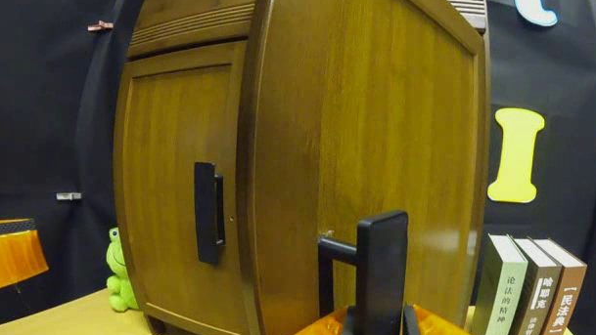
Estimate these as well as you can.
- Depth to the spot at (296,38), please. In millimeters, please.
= 125
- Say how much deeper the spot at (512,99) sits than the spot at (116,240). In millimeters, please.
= 125
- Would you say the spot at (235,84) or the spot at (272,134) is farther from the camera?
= spot at (235,84)
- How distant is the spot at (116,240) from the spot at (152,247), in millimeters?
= 249
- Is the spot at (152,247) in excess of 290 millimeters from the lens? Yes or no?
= Yes.
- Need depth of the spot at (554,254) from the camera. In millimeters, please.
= 365
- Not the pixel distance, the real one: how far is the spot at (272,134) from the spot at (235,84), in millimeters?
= 301
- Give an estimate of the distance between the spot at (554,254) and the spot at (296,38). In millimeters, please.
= 526
